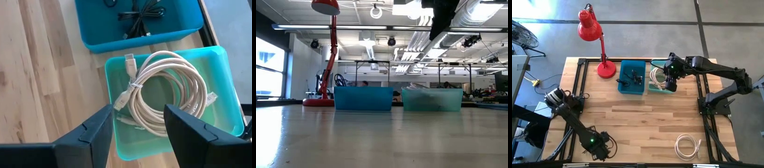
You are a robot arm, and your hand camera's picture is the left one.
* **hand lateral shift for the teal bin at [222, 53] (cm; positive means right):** +19.2
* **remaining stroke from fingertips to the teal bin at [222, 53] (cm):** 22.7
